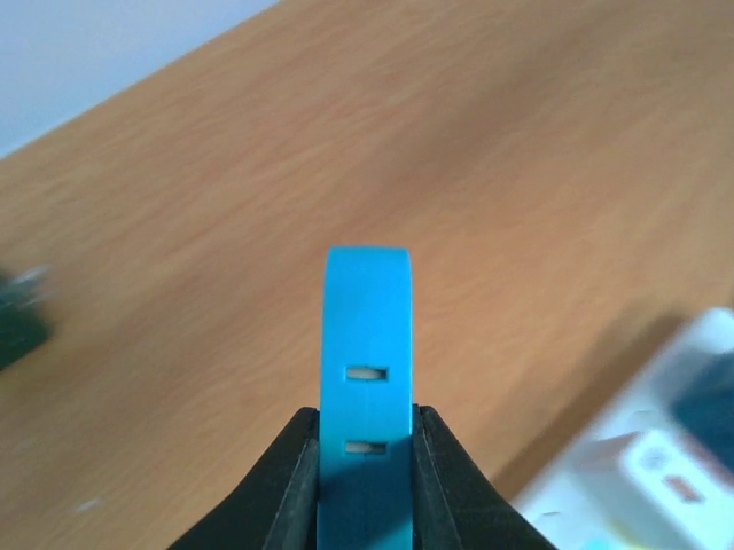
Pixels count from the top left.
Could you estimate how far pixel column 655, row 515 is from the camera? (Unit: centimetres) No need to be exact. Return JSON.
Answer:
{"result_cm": 19}
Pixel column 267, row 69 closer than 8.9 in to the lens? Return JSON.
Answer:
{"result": false}
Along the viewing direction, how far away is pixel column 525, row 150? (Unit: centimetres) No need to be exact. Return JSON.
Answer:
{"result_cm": 39}
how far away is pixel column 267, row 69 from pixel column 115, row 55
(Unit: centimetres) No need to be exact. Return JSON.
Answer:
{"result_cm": 14}
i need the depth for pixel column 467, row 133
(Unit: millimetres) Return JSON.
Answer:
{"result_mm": 401}
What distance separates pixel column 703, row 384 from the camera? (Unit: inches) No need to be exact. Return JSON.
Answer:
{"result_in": 10}
